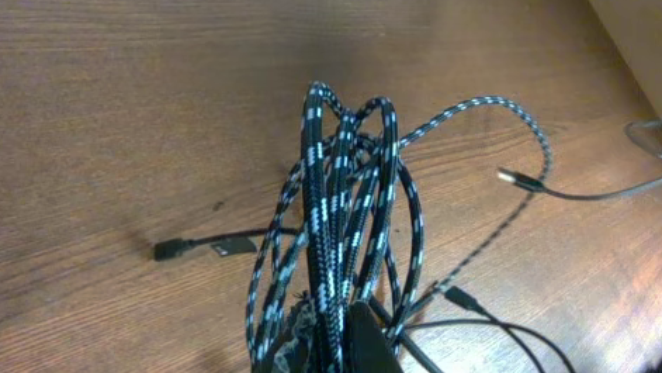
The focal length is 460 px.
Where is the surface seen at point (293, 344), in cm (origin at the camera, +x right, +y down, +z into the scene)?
(-0.6, 2.5, 7.5)

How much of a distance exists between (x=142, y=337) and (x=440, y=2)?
0.539 metres

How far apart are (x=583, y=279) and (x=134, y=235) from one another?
0.501 m

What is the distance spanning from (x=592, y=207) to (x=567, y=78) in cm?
23.2

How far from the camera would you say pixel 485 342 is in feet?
1.403

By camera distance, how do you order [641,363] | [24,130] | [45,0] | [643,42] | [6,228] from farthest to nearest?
1. [643,42]
2. [641,363]
3. [45,0]
4. [24,130]
5. [6,228]

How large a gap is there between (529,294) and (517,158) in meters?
0.172

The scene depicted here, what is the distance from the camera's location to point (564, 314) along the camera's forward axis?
501 mm

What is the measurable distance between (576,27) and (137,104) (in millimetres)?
813

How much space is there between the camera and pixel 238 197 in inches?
13.79

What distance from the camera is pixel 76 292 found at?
275 millimetres

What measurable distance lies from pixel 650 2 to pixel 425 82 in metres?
0.650

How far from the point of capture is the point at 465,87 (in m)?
0.561

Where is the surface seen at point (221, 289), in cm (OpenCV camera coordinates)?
(-7.6, 7.0, 32.0)

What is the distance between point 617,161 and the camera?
2.319 feet

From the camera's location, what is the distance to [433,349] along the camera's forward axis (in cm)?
39.4

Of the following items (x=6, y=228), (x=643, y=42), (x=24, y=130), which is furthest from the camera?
(x=643, y=42)

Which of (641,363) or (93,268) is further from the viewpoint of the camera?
(641,363)

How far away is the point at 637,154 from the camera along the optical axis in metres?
0.757

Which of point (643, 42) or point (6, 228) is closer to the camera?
point (6, 228)

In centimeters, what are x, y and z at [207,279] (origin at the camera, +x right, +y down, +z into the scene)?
(-8.5, 6.3, 31.7)

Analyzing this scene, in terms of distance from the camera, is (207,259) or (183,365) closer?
(183,365)

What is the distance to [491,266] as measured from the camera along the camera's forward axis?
46.8 cm
